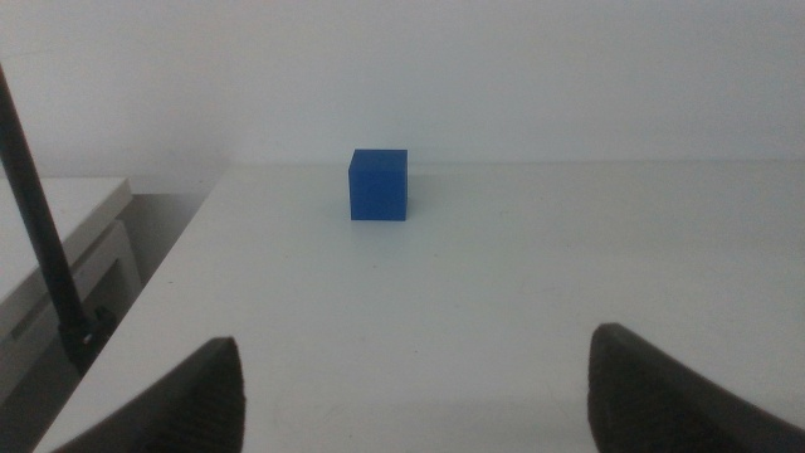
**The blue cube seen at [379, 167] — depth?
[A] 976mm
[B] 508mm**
B

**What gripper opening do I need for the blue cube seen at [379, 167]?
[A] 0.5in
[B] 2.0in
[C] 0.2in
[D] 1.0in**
B

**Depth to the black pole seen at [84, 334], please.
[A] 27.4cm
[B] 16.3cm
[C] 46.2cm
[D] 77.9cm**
C

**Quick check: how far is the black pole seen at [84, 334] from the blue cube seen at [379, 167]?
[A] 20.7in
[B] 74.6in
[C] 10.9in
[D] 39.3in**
C

